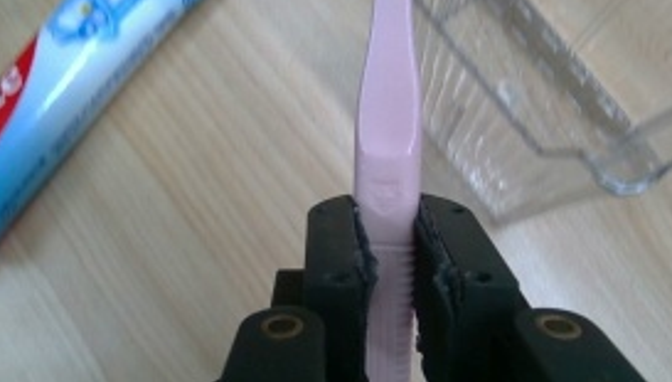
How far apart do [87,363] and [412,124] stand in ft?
0.680

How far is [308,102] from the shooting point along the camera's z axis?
0.829 feet

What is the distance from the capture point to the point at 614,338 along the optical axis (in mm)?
226

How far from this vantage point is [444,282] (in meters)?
0.079

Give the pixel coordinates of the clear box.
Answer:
(606,62)

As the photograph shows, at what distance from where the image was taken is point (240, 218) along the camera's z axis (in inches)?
9.55

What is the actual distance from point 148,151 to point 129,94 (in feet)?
0.099

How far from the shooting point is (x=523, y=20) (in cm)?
25.7

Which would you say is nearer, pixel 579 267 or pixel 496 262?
pixel 496 262

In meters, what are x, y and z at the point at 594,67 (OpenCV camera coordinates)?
(0.121, -0.057, 0.250)

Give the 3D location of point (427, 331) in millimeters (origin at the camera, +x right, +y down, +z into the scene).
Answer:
(15, 23, 86)

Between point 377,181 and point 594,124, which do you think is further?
point 594,124

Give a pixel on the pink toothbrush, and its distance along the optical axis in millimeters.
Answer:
(390,99), 88 millimeters

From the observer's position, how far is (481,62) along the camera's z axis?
254 millimetres

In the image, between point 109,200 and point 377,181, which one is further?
point 109,200

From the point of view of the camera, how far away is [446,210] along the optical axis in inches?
3.71

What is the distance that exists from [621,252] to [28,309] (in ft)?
0.869

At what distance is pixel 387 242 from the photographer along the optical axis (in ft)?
0.301

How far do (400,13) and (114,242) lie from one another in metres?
0.197
